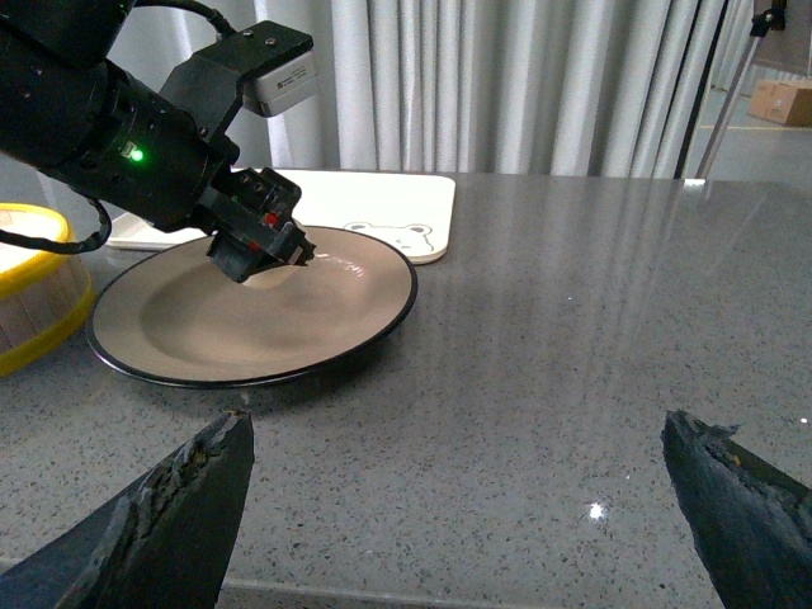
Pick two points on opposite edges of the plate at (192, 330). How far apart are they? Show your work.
Real size ~ 21.1 cm
Edge pixels: (88, 328), (416, 290)
Apparent size = sqrt((416 - 88)**2 + (328 - 290)**2) = 330 px
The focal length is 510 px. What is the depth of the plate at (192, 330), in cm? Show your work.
Distance from the camera = focal length * real size / apparent size = 510 * 21.1 / 330 = 32.6 cm
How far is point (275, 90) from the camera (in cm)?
26.3
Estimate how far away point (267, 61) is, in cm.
25.3
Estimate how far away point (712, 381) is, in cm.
34.6
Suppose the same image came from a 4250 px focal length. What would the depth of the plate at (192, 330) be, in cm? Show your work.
Distance from the camera = focal length * real size / apparent size = 4250 * 21.1 / 330 = 271.7 cm
